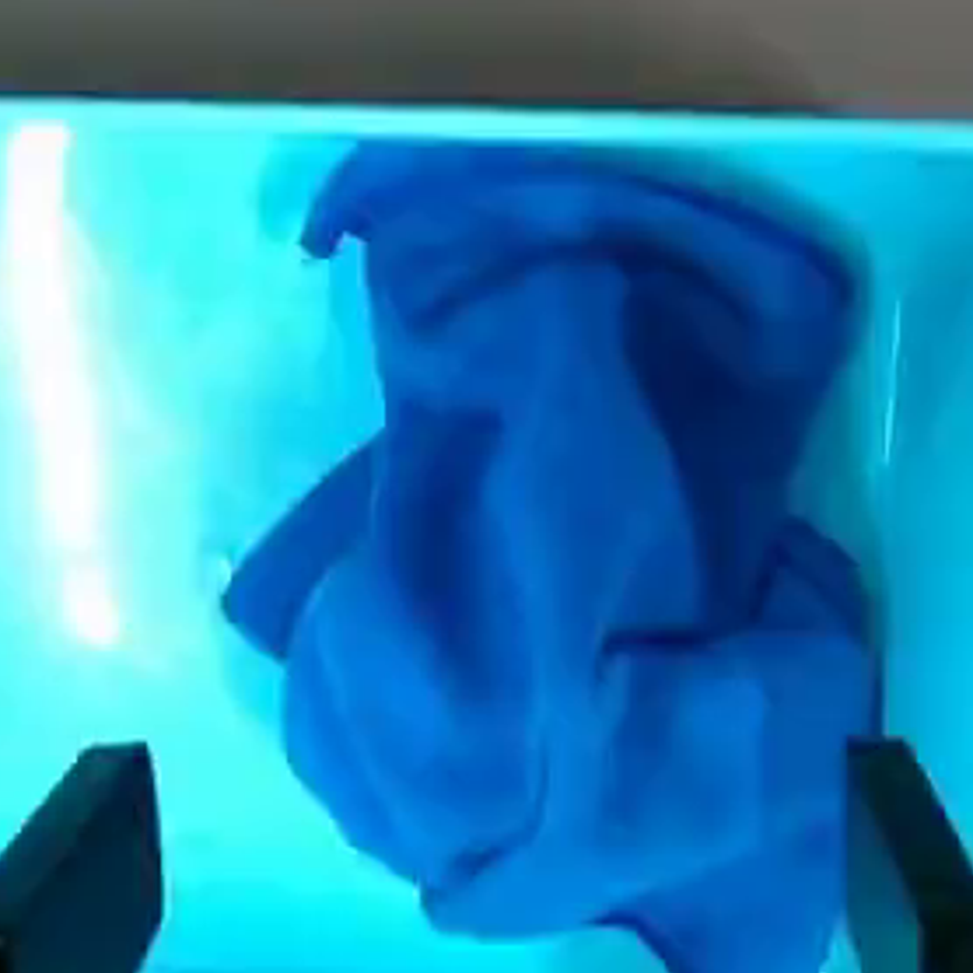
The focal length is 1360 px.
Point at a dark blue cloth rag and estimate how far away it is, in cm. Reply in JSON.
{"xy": [568, 645], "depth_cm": 24.5}
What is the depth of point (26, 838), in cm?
12.0
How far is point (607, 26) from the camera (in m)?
0.292
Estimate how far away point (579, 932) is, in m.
0.330
